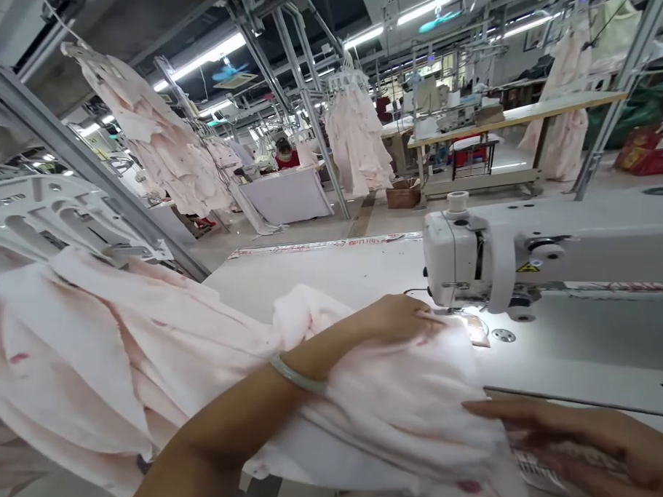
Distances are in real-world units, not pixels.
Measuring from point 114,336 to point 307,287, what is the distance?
0.293 m

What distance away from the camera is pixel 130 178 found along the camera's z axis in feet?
12.151

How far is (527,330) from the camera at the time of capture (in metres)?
0.328

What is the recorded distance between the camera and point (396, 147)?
10.656 feet

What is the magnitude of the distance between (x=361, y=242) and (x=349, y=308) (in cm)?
29.6

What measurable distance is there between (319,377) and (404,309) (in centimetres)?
14.1

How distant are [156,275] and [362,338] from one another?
0.277 meters

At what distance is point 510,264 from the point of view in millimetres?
170

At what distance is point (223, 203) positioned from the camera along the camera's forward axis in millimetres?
2579

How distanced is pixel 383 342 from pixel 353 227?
2150 millimetres

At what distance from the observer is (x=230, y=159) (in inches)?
98.15

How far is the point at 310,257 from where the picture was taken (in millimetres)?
604

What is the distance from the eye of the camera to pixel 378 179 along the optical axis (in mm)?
2376

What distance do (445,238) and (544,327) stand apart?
0.254 m

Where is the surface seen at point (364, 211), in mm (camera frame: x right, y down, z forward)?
(364, -555, 2675)

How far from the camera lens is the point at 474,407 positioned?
0.200 meters

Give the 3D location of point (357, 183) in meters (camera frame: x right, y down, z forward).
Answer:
(0.245, -0.846, 2.281)

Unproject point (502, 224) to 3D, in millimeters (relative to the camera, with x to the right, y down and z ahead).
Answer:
(112, -21, 168)
